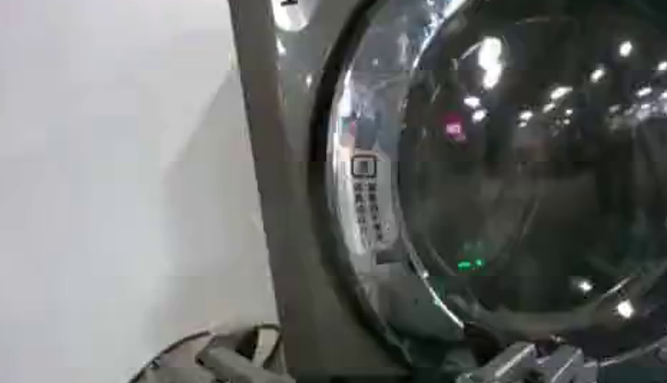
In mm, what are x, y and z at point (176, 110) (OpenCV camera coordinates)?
(-414, -212, 1278)

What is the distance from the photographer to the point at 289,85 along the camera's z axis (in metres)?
0.507

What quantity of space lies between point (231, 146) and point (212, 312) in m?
0.447

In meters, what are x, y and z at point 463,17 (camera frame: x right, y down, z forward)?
(0.140, -0.187, 0.519)

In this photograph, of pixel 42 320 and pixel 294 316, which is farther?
pixel 42 320

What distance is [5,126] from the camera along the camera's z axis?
4.214 ft

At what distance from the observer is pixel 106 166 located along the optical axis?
1277 millimetres

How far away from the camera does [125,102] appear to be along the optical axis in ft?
4.202

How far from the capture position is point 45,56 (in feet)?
4.223

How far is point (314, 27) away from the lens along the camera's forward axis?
50.1 cm

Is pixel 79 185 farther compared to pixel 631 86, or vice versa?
pixel 79 185

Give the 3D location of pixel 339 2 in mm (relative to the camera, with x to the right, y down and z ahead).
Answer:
(7, -194, 499)

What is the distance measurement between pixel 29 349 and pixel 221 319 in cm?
53.3

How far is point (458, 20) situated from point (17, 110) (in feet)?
4.068

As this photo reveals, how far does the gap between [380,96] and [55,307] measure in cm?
118.8

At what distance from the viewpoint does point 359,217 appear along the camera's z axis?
1.625ft

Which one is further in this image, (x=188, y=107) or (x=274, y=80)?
(x=188, y=107)

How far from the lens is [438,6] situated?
0.496 m

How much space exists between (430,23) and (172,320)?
1069 millimetres

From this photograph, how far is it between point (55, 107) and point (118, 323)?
0.600m

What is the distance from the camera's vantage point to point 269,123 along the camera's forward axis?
520 mm
